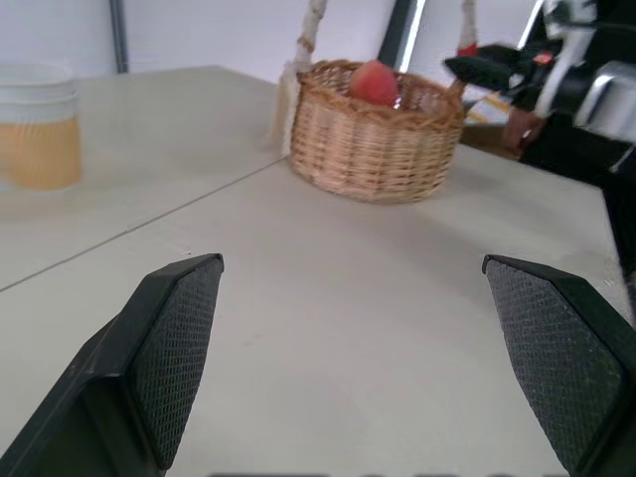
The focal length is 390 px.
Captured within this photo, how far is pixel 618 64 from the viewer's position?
0.34 metres

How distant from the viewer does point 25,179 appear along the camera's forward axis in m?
0.34

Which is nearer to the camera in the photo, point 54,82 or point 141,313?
point 141,313

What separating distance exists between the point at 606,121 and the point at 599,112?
1.0 cm

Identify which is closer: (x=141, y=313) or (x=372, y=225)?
(x=141, y=313)

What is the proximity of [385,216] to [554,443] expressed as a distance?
333 millimetres

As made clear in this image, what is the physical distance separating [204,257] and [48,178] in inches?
13.33

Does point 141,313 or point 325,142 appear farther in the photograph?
point 325,142

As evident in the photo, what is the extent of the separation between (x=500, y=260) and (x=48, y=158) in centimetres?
38.2

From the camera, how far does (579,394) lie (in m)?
0.07

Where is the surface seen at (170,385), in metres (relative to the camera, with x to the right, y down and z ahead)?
(-0.027, 0.026, 0.071)

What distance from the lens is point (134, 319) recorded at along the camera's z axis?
66mm

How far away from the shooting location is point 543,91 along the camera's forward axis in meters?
0.38

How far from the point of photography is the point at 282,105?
45.7 centimetres

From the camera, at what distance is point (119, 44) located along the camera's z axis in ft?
2.69

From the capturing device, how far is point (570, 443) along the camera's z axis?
0.225 ft

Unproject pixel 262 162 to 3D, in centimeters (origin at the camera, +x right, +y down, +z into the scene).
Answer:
(-6.6, -9.0, 46.2)
